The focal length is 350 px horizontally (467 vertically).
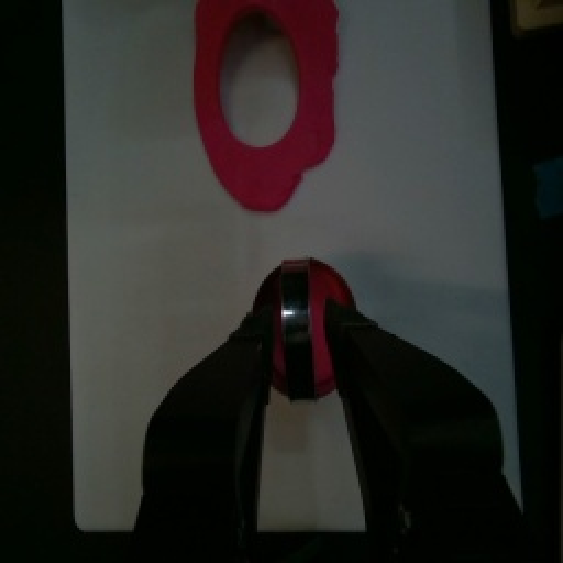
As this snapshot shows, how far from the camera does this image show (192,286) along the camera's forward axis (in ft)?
0.651

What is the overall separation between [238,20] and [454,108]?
0.127m

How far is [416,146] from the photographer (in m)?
0.186

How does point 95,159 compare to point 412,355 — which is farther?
point 95,159

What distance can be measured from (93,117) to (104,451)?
0.151m

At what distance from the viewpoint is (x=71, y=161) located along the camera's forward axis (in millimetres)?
209

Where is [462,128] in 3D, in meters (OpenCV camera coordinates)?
(0.098, -0.062, 0.183)

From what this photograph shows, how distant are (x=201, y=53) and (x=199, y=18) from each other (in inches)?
0.64

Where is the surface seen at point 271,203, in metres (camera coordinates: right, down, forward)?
(-0.005, -0.033, 0.194)

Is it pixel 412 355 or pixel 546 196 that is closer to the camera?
pixel 412 355

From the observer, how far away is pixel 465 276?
18.1 centimetres

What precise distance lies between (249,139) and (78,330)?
13.4 cm

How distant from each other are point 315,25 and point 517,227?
0.137m

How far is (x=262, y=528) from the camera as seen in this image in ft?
0.622

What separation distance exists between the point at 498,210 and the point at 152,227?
0.628 ft

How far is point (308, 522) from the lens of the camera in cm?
18.7

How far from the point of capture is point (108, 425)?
0.663ft

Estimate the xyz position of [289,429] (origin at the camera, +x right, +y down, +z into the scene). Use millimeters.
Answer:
(5, 61, 190)

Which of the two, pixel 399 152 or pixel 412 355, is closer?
pixel 412 355

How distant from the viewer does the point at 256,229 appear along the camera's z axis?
19.5 centimetres

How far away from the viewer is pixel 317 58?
19.2 centimetres
